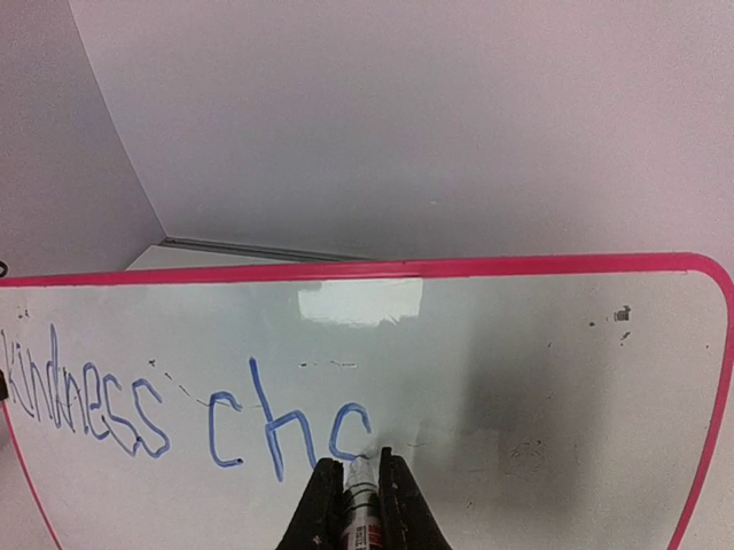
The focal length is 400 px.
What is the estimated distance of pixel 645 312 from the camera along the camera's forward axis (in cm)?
11.7

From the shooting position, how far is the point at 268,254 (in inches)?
26.78

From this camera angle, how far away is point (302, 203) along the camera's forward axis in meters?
0.604

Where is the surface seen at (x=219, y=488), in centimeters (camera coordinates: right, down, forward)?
(-6.7, 10.2, 16.3)

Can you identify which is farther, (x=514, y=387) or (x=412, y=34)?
(x=412, y=34)

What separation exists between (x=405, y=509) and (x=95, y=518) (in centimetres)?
25.6

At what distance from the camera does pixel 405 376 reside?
0.139 metres

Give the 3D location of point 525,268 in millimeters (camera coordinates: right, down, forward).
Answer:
(57, -3, 127)

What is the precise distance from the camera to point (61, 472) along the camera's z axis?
196 mm

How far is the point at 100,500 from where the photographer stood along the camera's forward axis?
0.189 metres

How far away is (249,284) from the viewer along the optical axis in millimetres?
149

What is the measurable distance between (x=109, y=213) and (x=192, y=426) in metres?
0.715

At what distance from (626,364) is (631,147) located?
338mm

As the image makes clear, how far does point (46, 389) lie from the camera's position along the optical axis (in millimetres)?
189

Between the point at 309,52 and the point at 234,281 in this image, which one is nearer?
the point at 234,281

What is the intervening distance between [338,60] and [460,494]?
44.9 centimetres

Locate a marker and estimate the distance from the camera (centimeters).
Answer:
[365,509], 6.8 centimeters

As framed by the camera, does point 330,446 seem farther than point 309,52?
No
